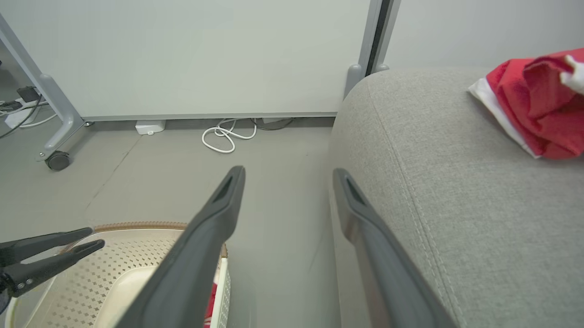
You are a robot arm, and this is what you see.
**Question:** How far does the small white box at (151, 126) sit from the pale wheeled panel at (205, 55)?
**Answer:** approximately 0.364 metres

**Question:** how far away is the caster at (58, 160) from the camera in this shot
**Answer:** approximately 0.669 metres

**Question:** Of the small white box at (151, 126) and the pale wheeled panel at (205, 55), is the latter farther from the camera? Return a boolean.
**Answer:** false

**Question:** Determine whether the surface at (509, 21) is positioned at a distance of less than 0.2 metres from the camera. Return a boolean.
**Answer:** false

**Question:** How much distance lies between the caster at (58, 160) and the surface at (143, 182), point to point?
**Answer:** approximately 0.307 metres

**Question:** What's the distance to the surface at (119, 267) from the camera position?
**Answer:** approximately 0.437 metres

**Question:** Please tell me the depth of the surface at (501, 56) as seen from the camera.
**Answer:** approximately 0.613 metres

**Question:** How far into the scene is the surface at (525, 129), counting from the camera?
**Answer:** approximately 0.198 metres

